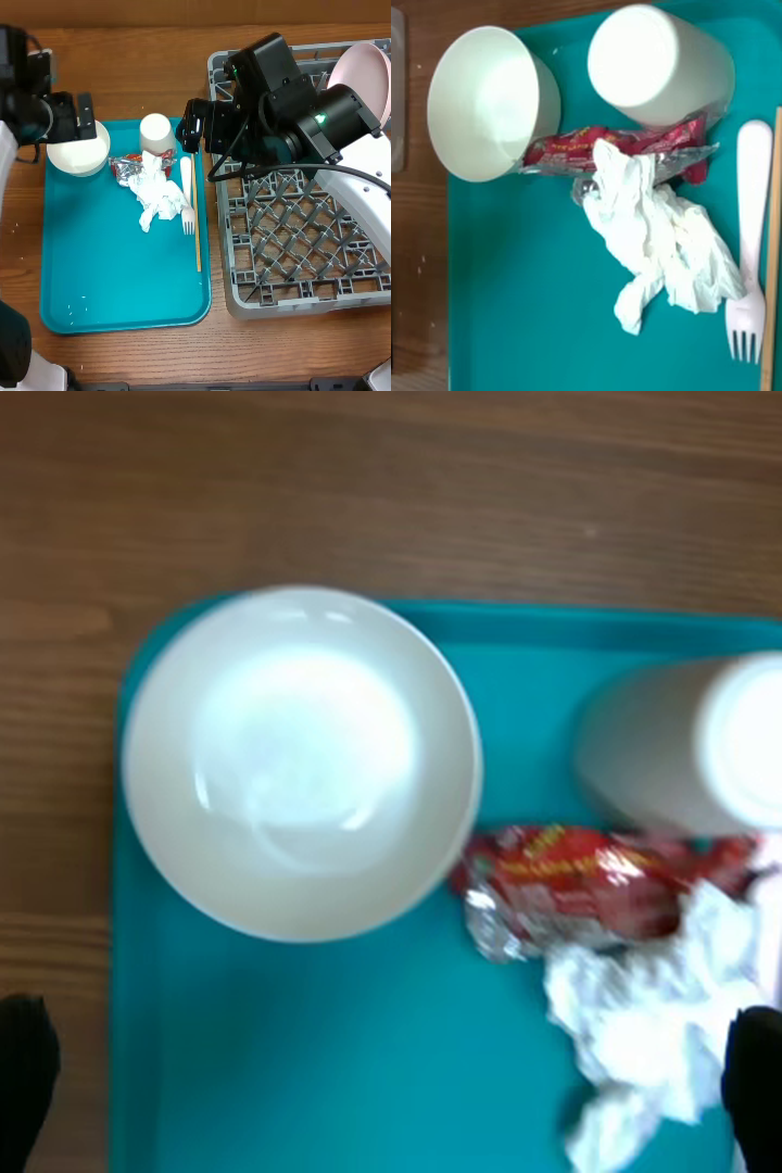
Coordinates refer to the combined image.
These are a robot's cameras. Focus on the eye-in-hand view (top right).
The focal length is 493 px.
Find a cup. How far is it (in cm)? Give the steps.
Location: (660, 58)
Opposite edges: (637, 120), (686, 21)
Apparent size = sqrt((686 - 637)**2 + (120 - 21)**2) = 110 px
Physical size ~ 6.1 cm
Depth = focal length * physical size / apparent size = 493 * 6.1 / 110 = 27.3 cm
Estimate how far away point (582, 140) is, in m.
0.33
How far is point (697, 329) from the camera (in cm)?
34.7
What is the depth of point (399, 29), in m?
0.48
